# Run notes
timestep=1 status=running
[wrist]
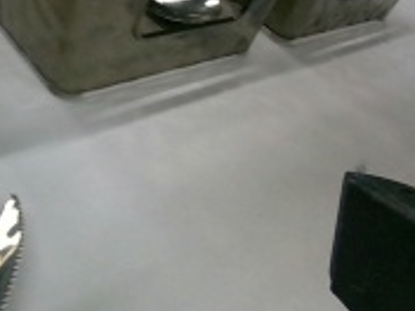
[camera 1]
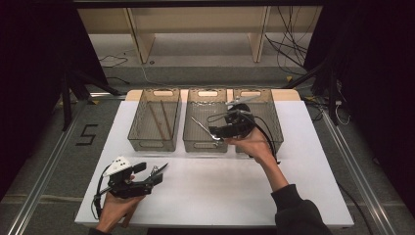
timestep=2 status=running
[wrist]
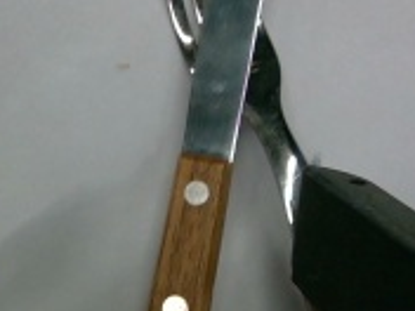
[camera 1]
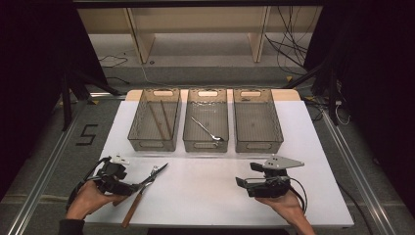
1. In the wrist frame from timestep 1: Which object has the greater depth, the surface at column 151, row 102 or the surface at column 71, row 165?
That would be the surface at column 151, row 102.
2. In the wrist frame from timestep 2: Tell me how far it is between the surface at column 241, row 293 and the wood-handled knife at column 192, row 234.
Approximately 2.3 centimeters.
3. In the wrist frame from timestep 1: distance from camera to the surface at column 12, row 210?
It's 18.5 centimeters away.
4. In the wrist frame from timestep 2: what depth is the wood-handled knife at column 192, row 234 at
That's 12.2 centimeters.
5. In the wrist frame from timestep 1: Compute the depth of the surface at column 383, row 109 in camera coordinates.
The camera is 36.0 centimeters from the surface at column 383, row 109.
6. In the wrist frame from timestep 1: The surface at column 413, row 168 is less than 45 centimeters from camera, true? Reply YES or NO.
YES
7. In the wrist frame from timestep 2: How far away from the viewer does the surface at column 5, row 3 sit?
The depth is 13.3 centimeters.
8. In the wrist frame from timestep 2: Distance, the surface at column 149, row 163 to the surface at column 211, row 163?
It's about 1.7 centimeters.
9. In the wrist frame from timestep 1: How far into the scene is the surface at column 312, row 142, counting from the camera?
Its depth is about 30.3 centimeters.
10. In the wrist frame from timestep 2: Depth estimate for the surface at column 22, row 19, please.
13.4 centimeters, roughly.
